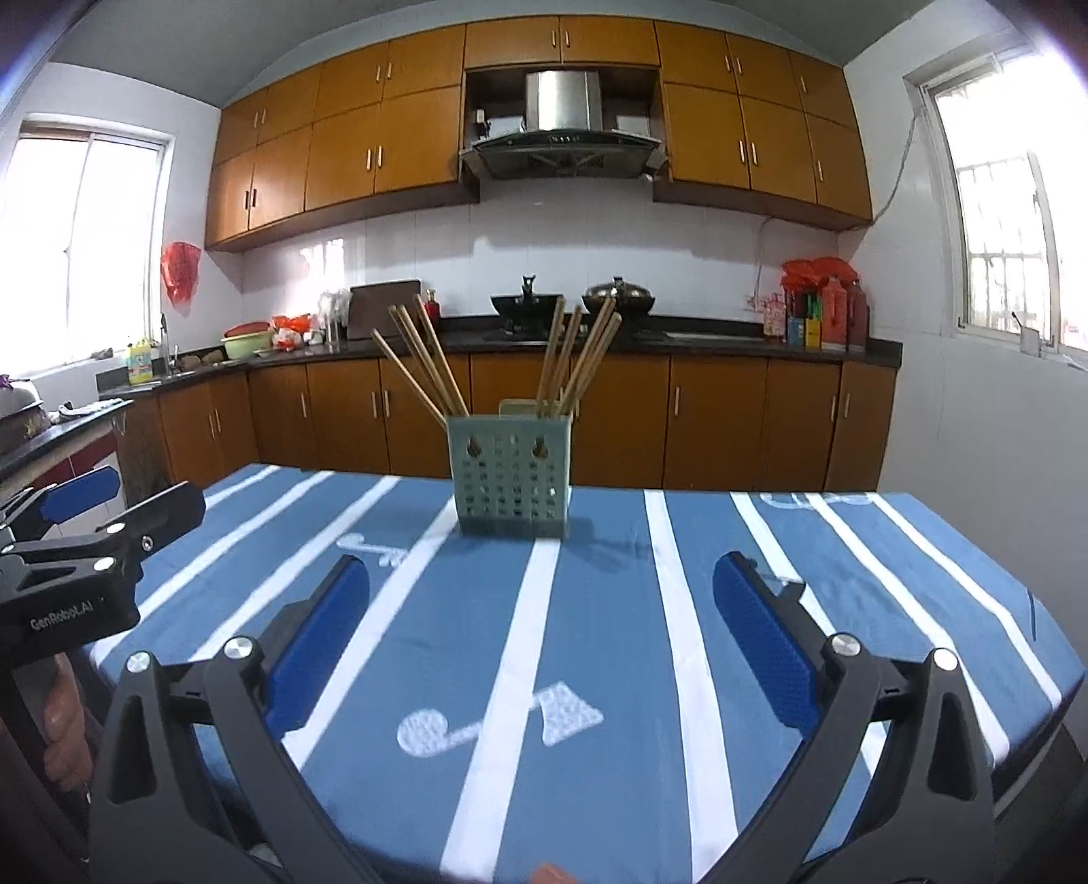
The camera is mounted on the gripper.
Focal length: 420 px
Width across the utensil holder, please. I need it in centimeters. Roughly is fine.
13 centimetres
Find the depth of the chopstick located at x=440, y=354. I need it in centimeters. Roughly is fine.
40 centimetres
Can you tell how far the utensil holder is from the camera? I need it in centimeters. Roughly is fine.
44 centimetres
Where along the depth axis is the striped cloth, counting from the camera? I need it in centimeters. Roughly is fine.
25 centimetres
